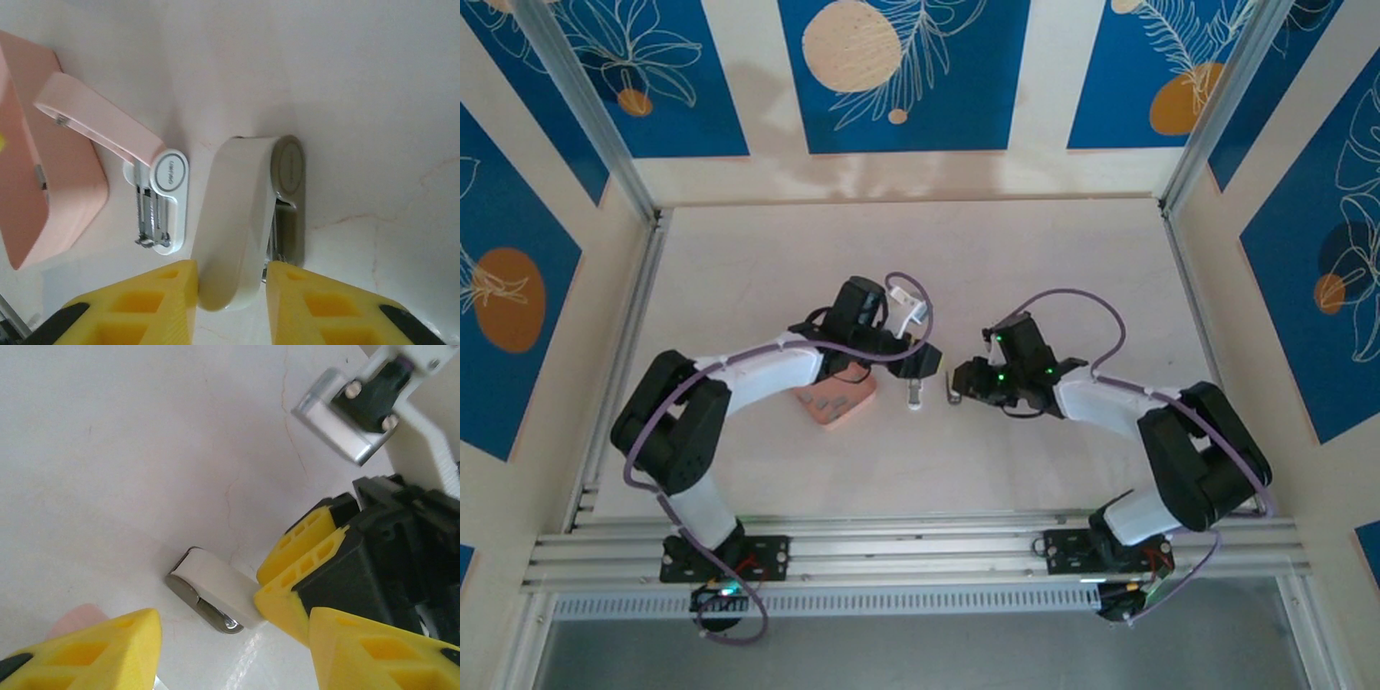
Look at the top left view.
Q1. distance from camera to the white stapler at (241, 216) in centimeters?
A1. 9.7 cm

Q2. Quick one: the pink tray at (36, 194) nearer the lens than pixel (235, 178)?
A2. no

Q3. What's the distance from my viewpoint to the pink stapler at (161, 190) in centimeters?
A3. 14.8 cm

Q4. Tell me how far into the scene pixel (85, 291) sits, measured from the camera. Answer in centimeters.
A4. 26.0 cm

